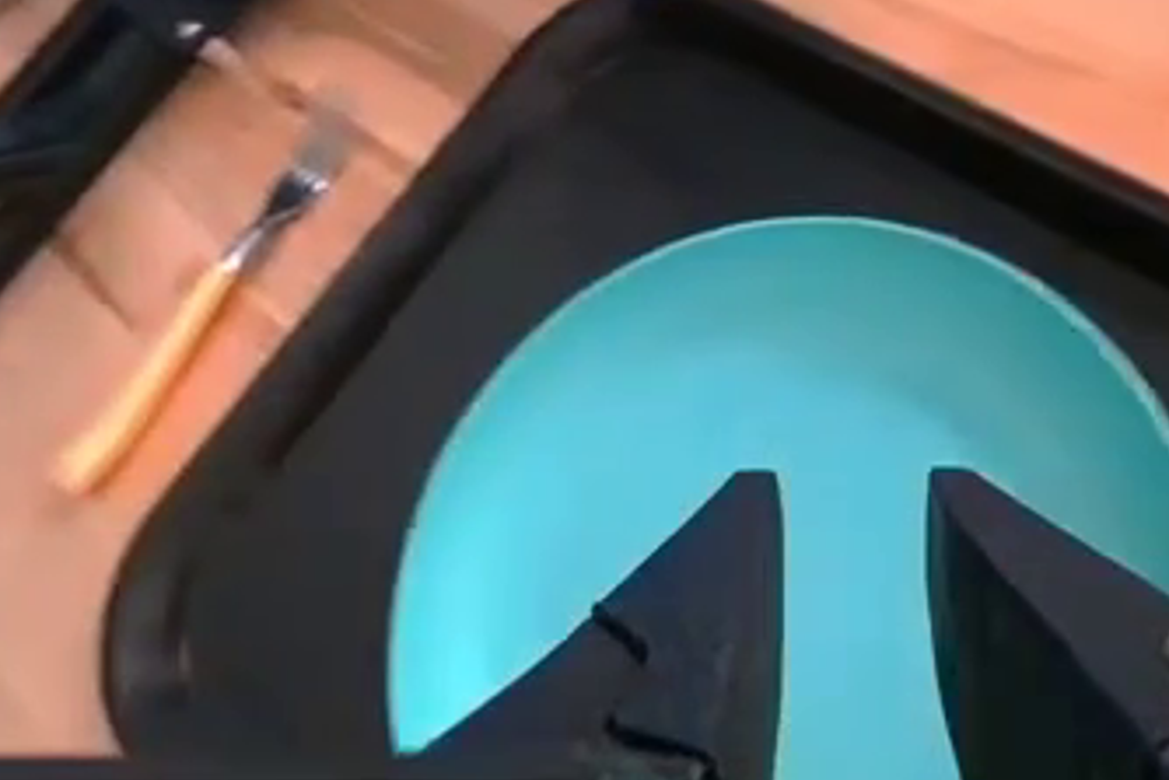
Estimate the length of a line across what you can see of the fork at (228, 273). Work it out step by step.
Real size ≈ 19.5 cm
Edges: (70, 493), (342, 115)
Size in pixels = √((342 - 70)² + (493 - 115)²) = 466 px
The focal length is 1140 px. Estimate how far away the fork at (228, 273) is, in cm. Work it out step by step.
Depth = focal length × real size / size in pixels = 1140 × 19.5 / 466 = 47.7 cm
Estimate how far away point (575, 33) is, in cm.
46.0
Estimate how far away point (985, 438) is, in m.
0.36
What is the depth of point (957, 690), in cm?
9.4
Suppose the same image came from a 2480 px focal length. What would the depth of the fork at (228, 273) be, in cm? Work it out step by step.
Depth = focal length × real size / size in pixels = 2480 × 19.5 / 466 = 103.8 cm
